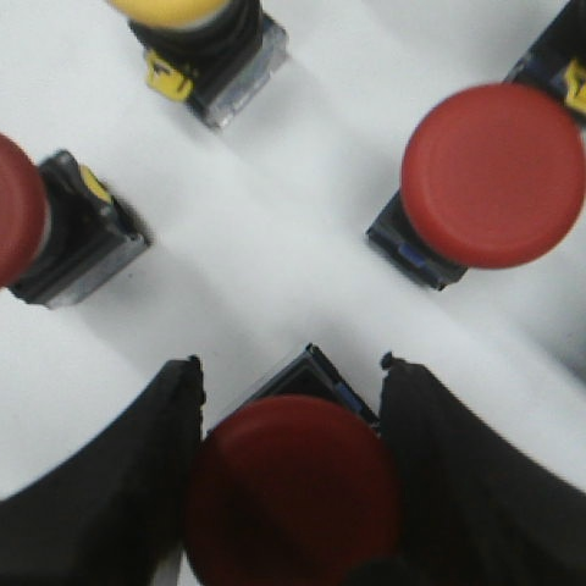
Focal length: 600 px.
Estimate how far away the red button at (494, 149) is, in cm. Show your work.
Physical size ≈ 3.8 cm
Opposite edges: (494, 84), (494, 266)
Apparent size = 266 − 84 = 182 px
Depth = focal length × physical size / apparent size = 600 × 3.8 / 182 = 12.5 cm
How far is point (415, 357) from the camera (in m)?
0.20
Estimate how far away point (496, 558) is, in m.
0.07
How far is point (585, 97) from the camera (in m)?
0.16
